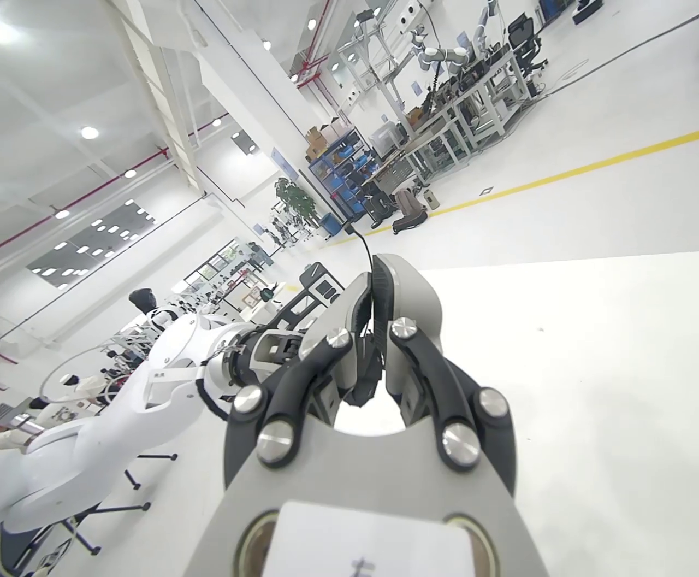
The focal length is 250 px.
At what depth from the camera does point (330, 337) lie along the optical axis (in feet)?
0.275

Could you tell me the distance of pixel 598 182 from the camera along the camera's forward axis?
1.638 metres

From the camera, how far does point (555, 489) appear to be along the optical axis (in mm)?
288

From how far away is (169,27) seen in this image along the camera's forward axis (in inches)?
142.06

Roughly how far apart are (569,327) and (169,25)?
5.921 m

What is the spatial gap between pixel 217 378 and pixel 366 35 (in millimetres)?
4929

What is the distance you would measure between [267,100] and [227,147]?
2818 mm

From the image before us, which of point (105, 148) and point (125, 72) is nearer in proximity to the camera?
point (125, 72)

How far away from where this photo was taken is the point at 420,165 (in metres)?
4.202

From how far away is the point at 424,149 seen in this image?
4.070m

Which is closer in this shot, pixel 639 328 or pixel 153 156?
pixel 639 328

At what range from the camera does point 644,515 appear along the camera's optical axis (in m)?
0.235

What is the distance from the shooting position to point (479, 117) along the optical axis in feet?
11.391

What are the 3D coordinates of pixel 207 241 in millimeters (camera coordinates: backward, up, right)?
(-6401, 741, -4314)

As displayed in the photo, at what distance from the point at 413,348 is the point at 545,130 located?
3574 mm

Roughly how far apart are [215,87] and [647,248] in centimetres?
598.0

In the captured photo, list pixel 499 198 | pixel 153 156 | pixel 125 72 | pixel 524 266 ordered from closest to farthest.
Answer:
pixel 524 266
pixel 499 198
pixel 125 72
pixel 153 156

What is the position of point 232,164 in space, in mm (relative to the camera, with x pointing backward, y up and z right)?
(-6472, 2803, -3675)

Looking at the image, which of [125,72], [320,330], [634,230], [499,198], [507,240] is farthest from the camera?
[125,72]

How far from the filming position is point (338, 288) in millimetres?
310

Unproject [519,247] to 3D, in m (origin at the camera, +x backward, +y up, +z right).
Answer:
(-1.682, 0.153, 1.030)

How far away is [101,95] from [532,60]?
760.6cm

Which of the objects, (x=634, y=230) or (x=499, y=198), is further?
(x=499, y=198)
